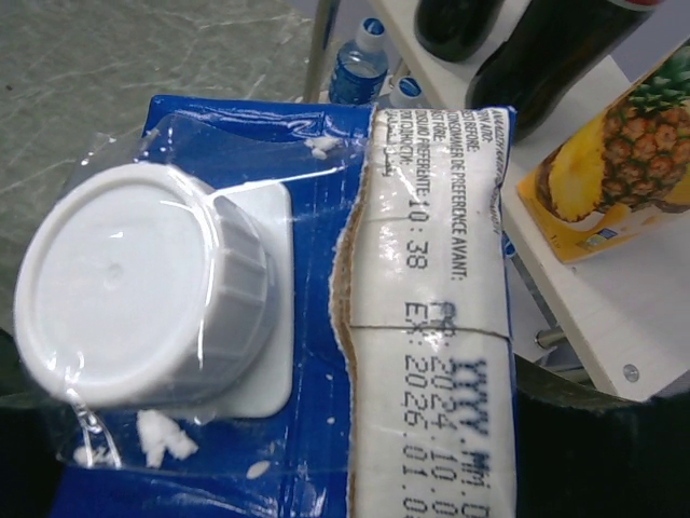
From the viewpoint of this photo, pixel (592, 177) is 0.25 m away.
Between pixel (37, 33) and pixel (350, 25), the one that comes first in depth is pixel (350, 25).
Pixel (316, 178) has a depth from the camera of 0.08 m.
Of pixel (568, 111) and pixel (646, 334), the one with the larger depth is pixel (568, 111).
